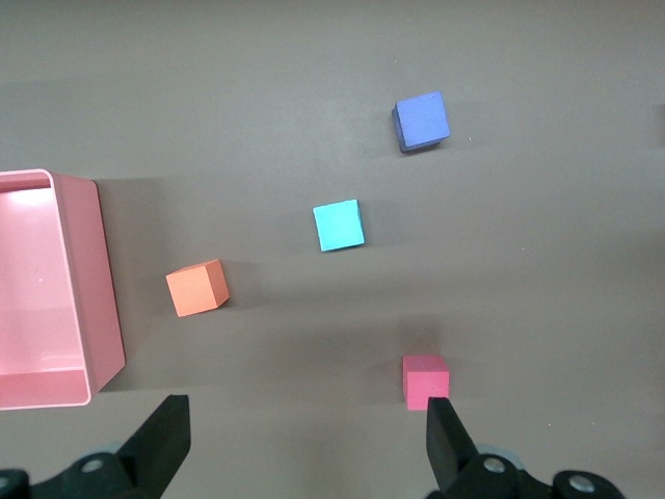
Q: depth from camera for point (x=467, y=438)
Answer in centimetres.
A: 12.0 cm
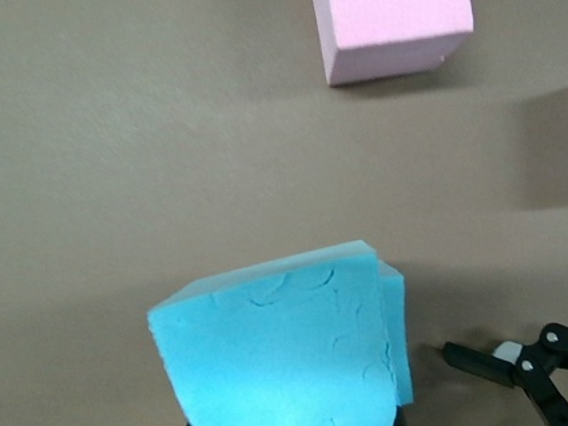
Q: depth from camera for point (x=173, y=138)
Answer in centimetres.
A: 28.0 cm
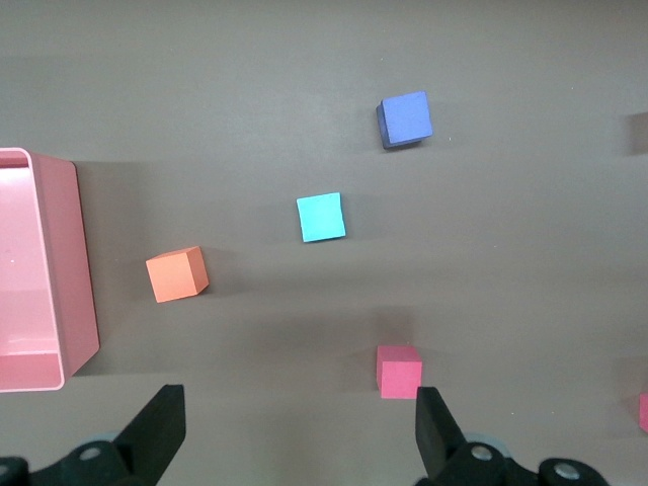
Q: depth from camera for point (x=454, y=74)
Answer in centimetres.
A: 56.3 cm
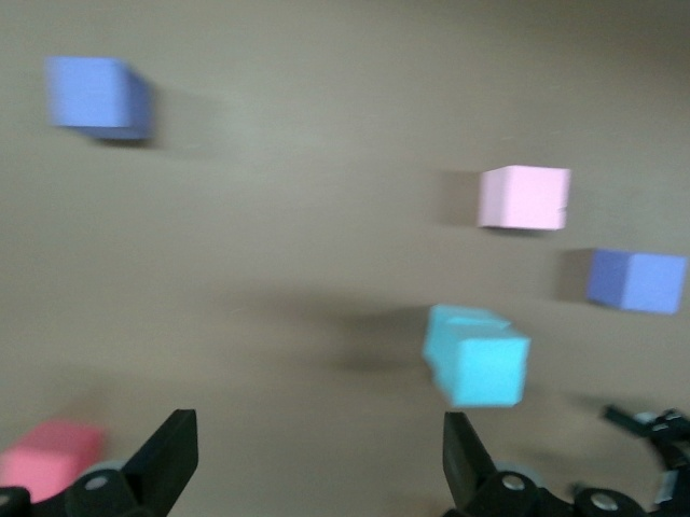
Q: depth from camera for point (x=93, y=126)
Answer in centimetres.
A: 37.0 cm
